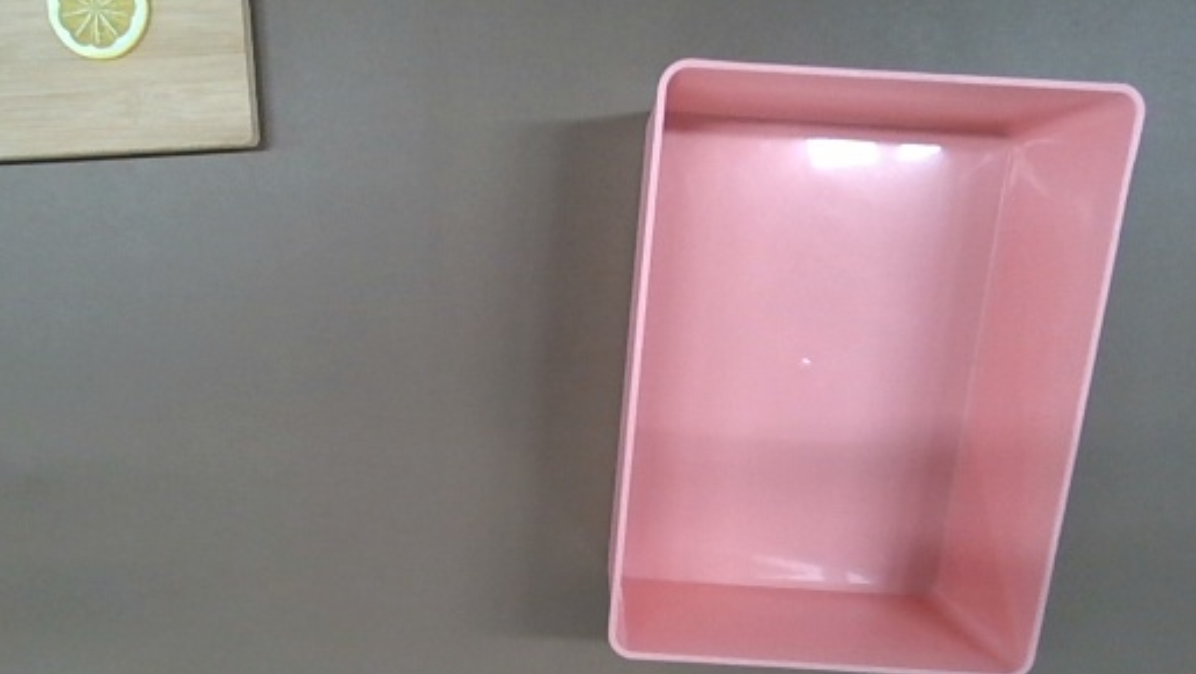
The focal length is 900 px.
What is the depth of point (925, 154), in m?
0.534
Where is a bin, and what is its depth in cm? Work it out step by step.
Position in the image: (1060, 382)
Endpoints: (847, 669), (898, 74)
Size in pixels = √((898 − 847)² + (669 − 74)²) = 597 px
Real size ≈ 32.0 cm
Distance from the camera = focal length × real size / size in pixels = 900 × 32.0 / 597 = 48.2 cm
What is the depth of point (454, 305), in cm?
56.4
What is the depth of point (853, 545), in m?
0.586
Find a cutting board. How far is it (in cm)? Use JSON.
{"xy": [84, 101], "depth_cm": 53.8}
